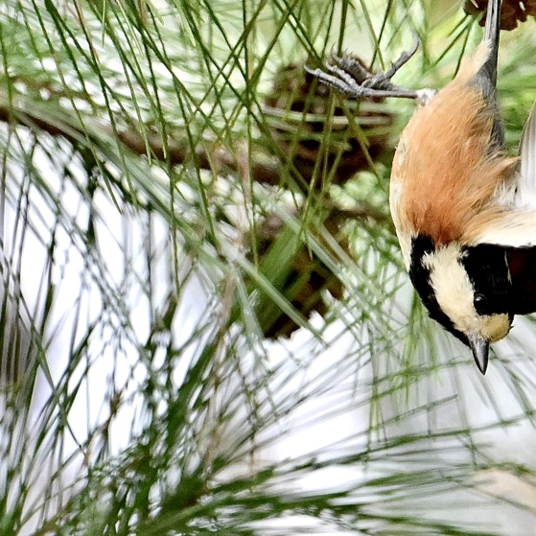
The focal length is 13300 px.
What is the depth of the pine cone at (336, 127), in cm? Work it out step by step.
Edges: (265, 97), (386, 152)
Actual size: about 4.1 cm
Apparent size = sqrt((386 - 265)^2 + (152 - 97)^2) = 133 px
Depth = focal length * actual size / apparent size = 13300 * 4.1 / 133 = 410.0 cm
